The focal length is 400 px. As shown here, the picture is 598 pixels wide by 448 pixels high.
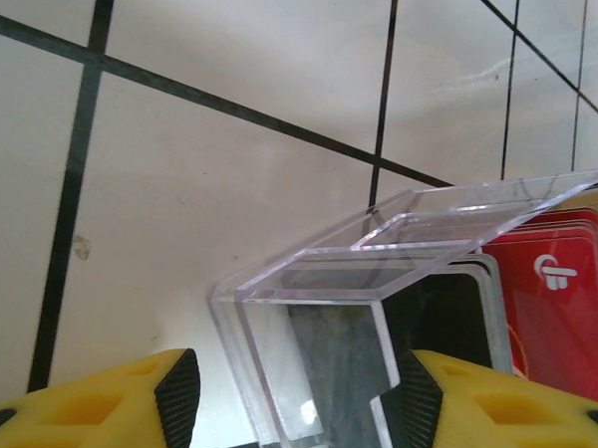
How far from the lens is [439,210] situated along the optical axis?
137mm

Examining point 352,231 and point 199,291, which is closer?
point 199,291

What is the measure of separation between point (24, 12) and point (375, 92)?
111mm

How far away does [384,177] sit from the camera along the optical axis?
0.505 feet

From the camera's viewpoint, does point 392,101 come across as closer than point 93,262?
No

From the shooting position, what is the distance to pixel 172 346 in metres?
0.10

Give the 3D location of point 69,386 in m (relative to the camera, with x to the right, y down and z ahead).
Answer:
(-0.042, 0.030, 0.071)

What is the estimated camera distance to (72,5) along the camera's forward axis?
0.09 metres

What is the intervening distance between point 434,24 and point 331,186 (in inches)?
3.78

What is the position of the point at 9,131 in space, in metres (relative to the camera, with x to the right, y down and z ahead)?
(-0.061, -0.019, 0.082)

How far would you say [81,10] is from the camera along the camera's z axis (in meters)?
0.09

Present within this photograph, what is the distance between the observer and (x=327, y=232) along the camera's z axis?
0.448ft

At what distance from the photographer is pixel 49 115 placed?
0.09 metres

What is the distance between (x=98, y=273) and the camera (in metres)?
0.09

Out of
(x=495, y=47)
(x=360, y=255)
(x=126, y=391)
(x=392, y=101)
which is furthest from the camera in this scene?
(x=495, y=47)

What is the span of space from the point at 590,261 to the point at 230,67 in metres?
0.11

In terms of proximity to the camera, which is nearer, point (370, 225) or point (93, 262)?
point (93, 262)

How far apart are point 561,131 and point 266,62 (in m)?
0.23

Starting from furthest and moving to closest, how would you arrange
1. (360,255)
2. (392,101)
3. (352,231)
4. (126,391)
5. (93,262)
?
(392,101) > (352,231) > (360,255) > (93,262) > (126,391)

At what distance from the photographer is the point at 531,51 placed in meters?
0.23

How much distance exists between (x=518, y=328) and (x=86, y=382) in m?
0.11

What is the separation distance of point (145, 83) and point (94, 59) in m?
0.01

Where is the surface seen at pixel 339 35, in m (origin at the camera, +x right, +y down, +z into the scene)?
(0.014, -0.067, 0.139)
